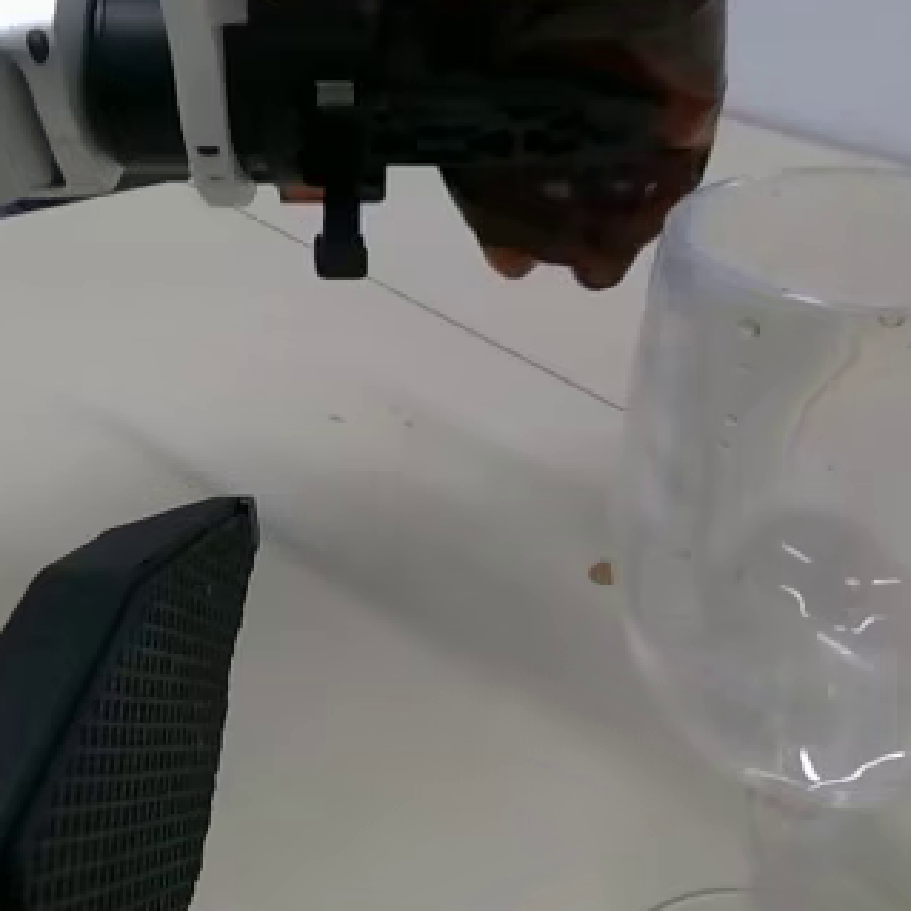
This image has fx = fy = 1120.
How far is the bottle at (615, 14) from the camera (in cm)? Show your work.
Actual size ≈ 5.3 cm
Endpoints: (484, 14), (723, 14)
Apparent size = 723 − 484 = 239 px
Distance from the camera = focal length × actual size ÷ apparent size = 1120 × 5.3 ÷ 239 = 24.8 cm
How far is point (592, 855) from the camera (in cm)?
25.9
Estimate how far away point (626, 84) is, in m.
0.25
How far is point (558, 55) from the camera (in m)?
0.24
